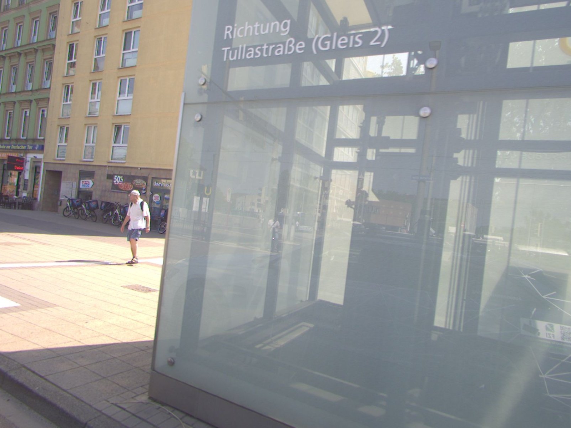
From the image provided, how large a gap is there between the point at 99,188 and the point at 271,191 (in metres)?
22.5

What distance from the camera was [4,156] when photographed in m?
27.2

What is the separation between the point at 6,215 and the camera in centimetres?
1888

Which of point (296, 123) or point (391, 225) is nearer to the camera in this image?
point (391, 225)

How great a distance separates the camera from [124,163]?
20.6 meters

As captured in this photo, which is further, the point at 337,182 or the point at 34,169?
the point at 34,169

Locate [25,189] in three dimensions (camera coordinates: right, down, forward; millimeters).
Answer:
(-18683, -1698, 25702)

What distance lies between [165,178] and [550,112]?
19062 mm

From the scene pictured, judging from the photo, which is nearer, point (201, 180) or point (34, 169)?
point (201, 180)

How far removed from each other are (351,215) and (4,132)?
113ft

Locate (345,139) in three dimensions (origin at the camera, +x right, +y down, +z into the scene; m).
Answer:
(0.35, -0.41, 2.03)

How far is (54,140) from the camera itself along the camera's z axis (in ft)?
79.5

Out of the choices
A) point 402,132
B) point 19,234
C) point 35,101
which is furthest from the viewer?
point 35,101

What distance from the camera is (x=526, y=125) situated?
164 centimetres

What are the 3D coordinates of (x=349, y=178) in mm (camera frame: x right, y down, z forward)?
(367, -197, 2014)

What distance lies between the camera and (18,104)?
27.0 meters

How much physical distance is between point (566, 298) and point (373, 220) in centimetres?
92

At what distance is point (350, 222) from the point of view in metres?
2.00

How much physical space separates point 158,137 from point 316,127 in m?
18.9

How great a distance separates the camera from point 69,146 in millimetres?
23303

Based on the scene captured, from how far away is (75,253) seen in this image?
31.5 ft

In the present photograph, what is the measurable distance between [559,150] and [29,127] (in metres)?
32.1

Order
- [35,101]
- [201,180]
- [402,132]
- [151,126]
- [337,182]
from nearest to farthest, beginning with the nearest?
1. [402,132]
2. [337,182]
3. [201,180]
4. [151,126]
5. [35,101]
